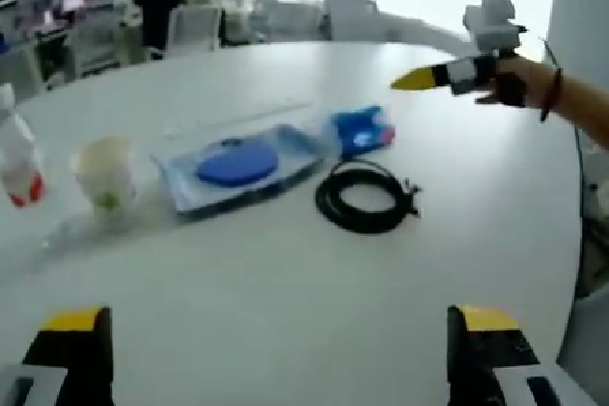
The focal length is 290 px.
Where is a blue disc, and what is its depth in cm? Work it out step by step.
Pixel: (236, 164)
Opposite edges: (196, 168), (278, 159)
Size in pixels = √((278 − 196)² + (168 − 159)²) = 82 px
Real size ≈ 10.4 cm
Depth = focal length × real size / size in pixels = 290 × 10.4 / 82 = 36.8 cm
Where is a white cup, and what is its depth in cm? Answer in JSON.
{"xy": [106, 173], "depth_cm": 22.8}
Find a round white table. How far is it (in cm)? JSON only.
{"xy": [281, 277], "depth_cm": 24.2}
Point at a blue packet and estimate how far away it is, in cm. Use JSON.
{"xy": [360, 127], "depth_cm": 41.7}
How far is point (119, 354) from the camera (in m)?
0.170
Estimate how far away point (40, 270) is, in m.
0.215
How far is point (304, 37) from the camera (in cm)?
235.0
